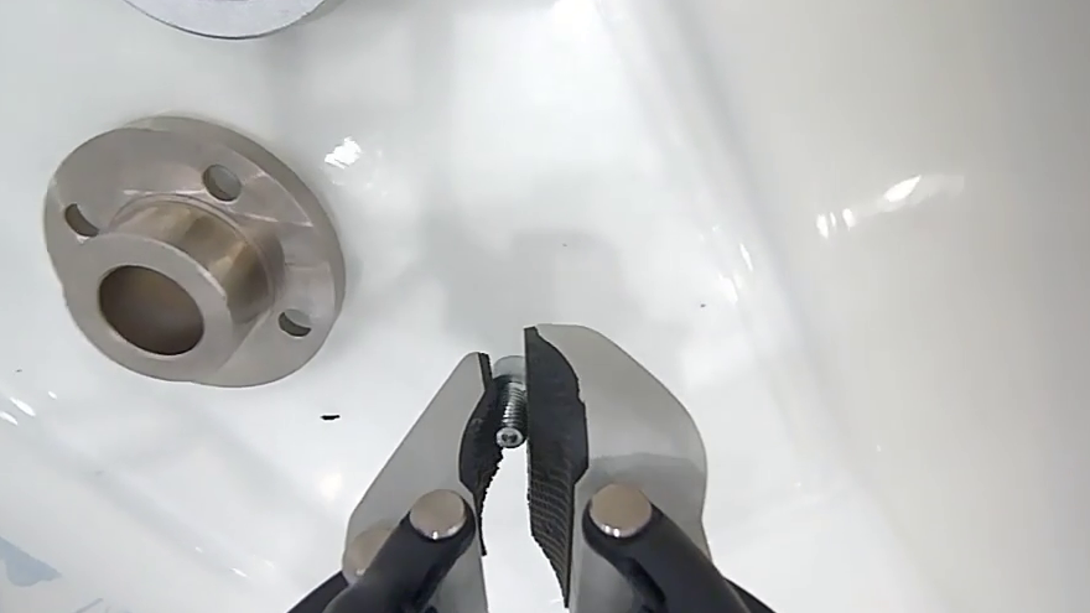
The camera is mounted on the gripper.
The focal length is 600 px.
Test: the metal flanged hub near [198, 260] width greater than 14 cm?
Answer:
no
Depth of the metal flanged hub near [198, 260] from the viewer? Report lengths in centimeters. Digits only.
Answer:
9.9
